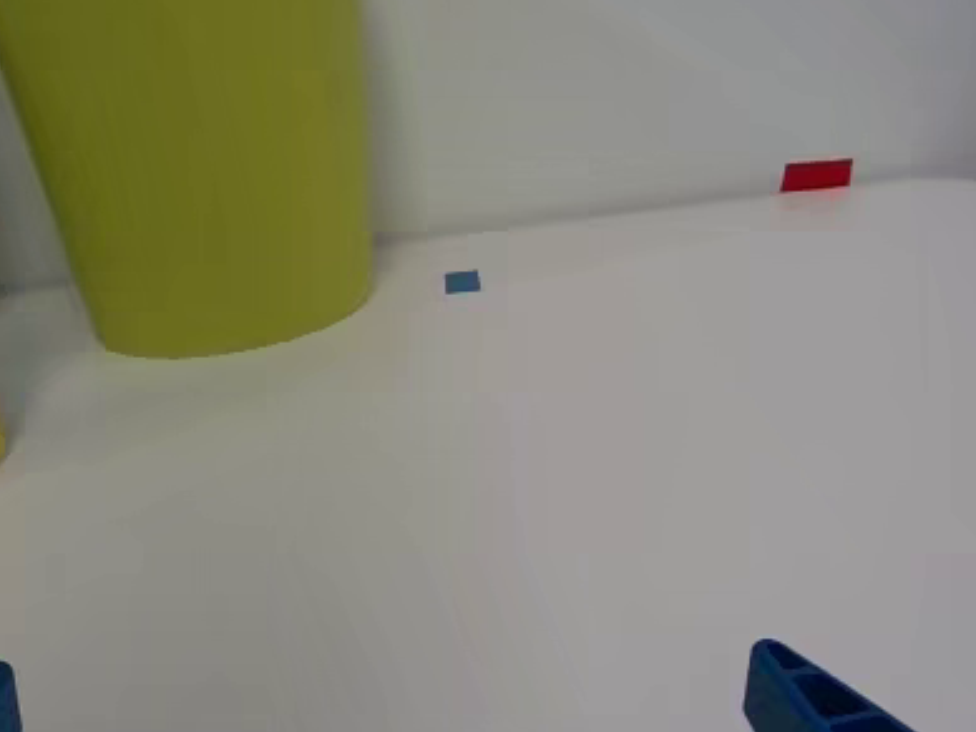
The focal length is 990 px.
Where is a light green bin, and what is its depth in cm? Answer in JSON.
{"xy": [184, 59], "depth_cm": 42.5}
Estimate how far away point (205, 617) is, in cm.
28.6
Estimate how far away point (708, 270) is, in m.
0.515
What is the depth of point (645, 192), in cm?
64.3
